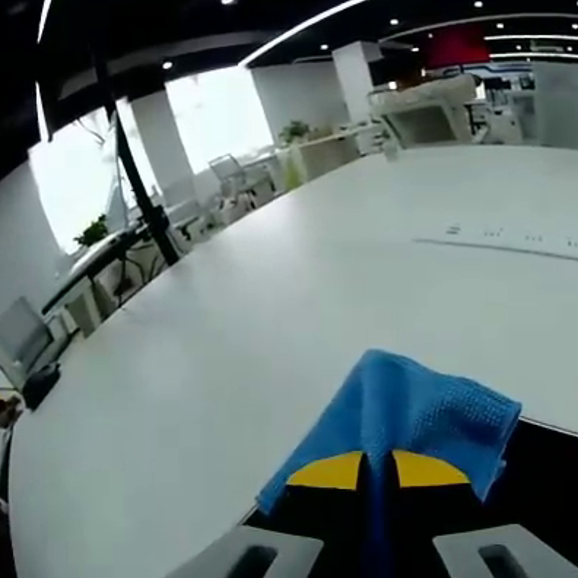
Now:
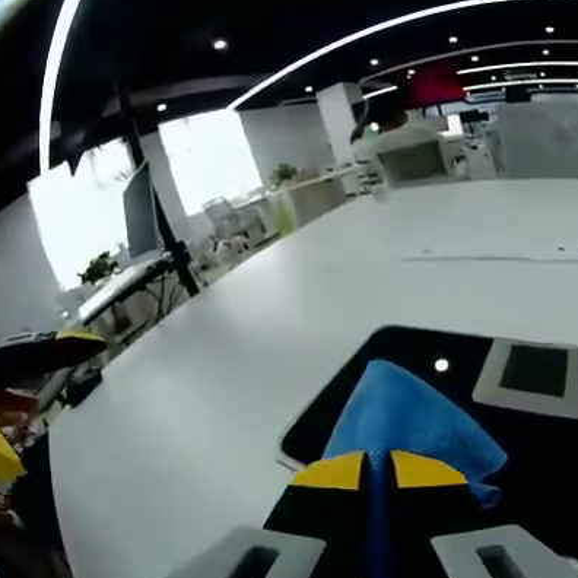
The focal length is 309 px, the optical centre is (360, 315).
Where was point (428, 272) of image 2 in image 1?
[454, 268]
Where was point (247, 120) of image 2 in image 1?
[259, 77]
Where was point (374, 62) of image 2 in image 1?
[394, 22]
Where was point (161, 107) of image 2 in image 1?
[166, 65]
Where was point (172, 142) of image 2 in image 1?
[180, 100]
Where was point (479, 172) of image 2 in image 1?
[503, 139]
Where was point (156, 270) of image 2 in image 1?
[123, 243]
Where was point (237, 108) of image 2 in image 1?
[248, 65]
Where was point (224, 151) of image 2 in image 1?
[233, 108]
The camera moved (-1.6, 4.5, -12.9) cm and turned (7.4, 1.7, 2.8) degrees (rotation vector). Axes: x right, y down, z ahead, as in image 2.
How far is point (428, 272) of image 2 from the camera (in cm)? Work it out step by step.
Match in image 1: (454, 268)
Lens distortion: small
Without the rotation = (454, 268) rotated by (-7.4, -1.7, -2.8) degrees = (442, 304)
Parallax in y = 304 - 272 = 32 px
Pixels from centre = 304 - 315 = -11 px
Depth = (focal length · move down - pixels from centre · move ahead) / parallax = (309 · 4.5 - (-11) · (-12.9)) / 32 = (1390.5 - 141.9) / 32 = 1248.6 / 32 = 39.0 cm
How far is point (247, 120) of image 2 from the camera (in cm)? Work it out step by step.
Match in image 1: (259, 77)
Lens distortion: too large to triangulate
Depth ≈ 449.4 cm
